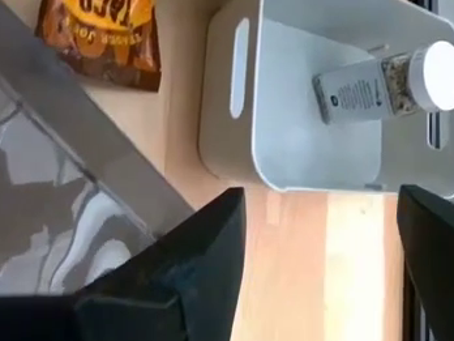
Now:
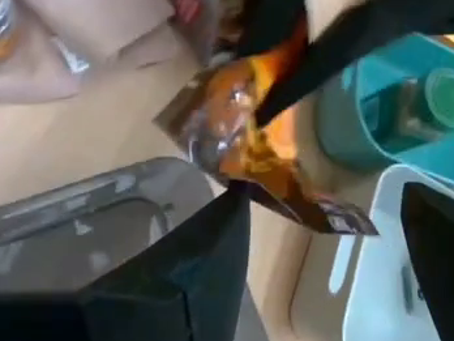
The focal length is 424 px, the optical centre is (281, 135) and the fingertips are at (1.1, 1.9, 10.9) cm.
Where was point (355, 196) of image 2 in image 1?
[239, 3]
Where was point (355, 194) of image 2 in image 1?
[240, 0]
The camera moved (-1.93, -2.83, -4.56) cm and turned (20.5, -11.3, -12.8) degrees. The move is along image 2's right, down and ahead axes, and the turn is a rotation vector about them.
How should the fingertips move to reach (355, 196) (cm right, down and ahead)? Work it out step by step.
In image 1: (239, 3)
Lens distortion: small
Corrected for the turn = (239, 3) rotated by (-20.5, 11.3, 12.8) degrees = (336, 161)
Disparity in y = 161 − 196 = -35 px
Pixels from centre = 161 − 135 = 26 px
Depth = (focal length × move down − pixels from centre × move ahead) ÷ disparity = (424 × (-2.83) − 26 × (-4.56)) ÷ (-35) = (-1199.92 − (-118.56)) ÷ (-35) = -1081.36 ÷ (-35) = 30.9 cm
Right of the camera = (x − centre x) × depth ÷ focal length = (355 − 281) × 30.9 ÷ 424 = 5.4 cm
Down from the camera = (y − centre y) × depth ÷ focal length = (196 − 135) × 30.9 ÷ 424 = 4.4 cm
Offset = (right, down, depth) − fingertips = (5.4, 4.4, 30.9) − (1.1, 1.9, 10.9) = (4.3, 2.5, 20.0) cm
Would closing now pinch that exact spot? no
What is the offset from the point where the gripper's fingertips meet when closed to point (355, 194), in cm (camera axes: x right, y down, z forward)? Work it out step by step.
In image 1: (240, 0)
Lens distortion: small
Corrected for the turn = (240, 0) rotated by (-20.5, 11.3, 12.8) degrees = (337, 159)
Disparity in y = 159 − 194 = -35 px
Pixels from centre = 159 − 135 = 24 px
Depth = (focal length × move down − pixels from centre × move ahead) ÷ disparity = (424 × (-2.83) − 24 × (-4.56)) ÷ (-35) = (-1199.92 − (-109.44)) ÷ (-35) = -1090.48 ÷ (-35) = 31.2 cm
Right of the camera = (x − centre x) × depth ÷ focal length = (355 − 281) × 31.2 ÷ 424 = 5.4 cm
Down from the camera = (y − centre y) × depth ÷ focal length = (194 − 135) × 31.2 ÷ 424 = 4.3 cm
Offset = (right, down, depth) − fingertips = (5.4, 4.3, 31.2) − (1.1, 1.9, 10.9) = (4.3, 2.4, 20.3) cm
Would closing now pinch that exact spot? no
